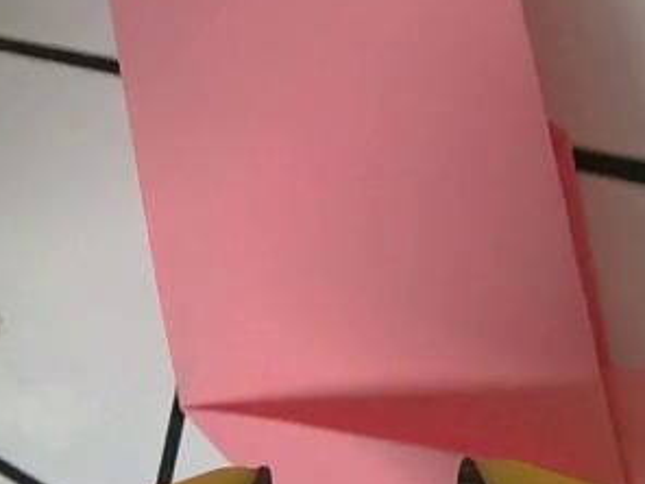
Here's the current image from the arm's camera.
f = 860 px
Tell me: the spot at pixel 436,182 or the spot at pixel 14,42, which is nearer the camera?
[A] the spot at pixel 14,42 [B] the spot at pixel 436,182
B
Now find how far the spot at pixel 212,227 is from the sheet seen at 349,206.
[A] 3.3 cm [B] 1.7 cm
A
The sheet seen at 349,206 — depth?
[A] 15.0 cm [B] 42.2 cm [C] 8.9 cm [D] 25.1 cm
A
By how much does the camera's distance to the spot at pixel 72,51 exceed its distance to the spot at pixel 343,177?
[A] 5.3 cm [B] 2.6 cm
A
Depth estimate for the spot at pixel 452,299, please.
[A] 13.9 cm [B] 29.9 cm
A
